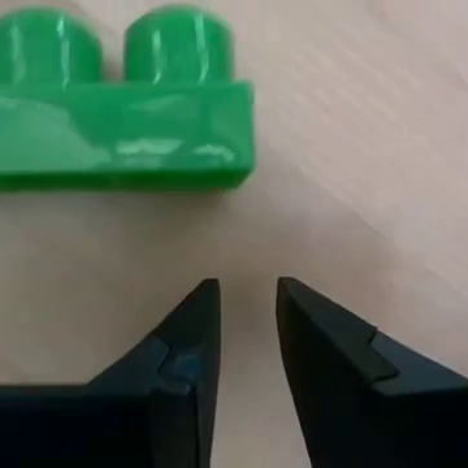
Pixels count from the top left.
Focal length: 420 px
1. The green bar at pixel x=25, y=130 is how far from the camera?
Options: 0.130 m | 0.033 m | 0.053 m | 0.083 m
0.083 m
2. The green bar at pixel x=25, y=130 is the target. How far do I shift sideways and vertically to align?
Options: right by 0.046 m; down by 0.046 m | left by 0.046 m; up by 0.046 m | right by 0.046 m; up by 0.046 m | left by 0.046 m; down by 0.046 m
left by 0.046 m; up by 0.046 m
